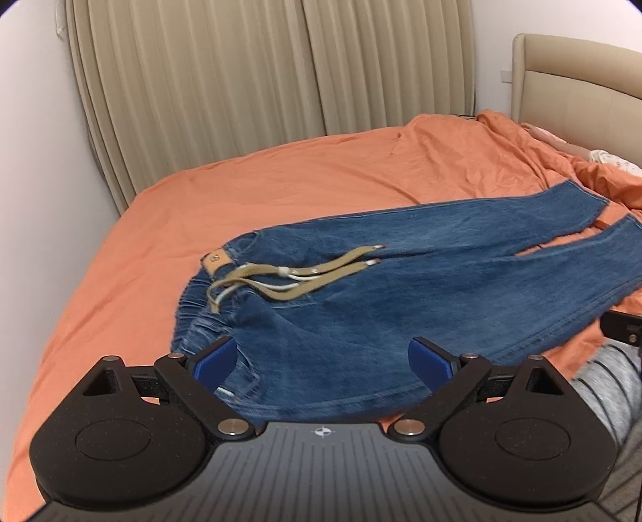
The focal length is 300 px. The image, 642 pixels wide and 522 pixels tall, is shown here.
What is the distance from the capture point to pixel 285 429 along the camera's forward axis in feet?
0.20

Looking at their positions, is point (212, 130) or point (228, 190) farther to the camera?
point (212, 130)

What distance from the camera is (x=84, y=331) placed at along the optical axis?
41.9cm

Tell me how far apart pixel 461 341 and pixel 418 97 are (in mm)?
1773

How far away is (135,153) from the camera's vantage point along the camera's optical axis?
1268 millimetres

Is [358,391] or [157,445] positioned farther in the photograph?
[358,391]

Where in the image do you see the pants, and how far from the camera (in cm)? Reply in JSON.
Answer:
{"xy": [401, 289], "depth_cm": 40.7}

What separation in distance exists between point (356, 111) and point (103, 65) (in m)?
1.42

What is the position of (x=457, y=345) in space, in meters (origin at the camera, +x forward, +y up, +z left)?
(0.345, -0.094, -0.174)

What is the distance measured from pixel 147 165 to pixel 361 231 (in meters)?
1.35

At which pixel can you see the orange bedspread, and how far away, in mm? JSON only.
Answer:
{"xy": [301, 181], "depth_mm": 833}

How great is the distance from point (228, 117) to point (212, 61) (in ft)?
1.07

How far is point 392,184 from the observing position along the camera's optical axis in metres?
0.72

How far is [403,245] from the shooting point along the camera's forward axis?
53.8 centimetres

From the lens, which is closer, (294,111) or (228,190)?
(228,190)

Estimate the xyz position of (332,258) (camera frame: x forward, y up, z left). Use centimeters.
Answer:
(52.5, 2.2, -2.3)

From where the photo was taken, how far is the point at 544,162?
696mm

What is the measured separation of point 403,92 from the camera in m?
1.56

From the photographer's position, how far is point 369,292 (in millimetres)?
414
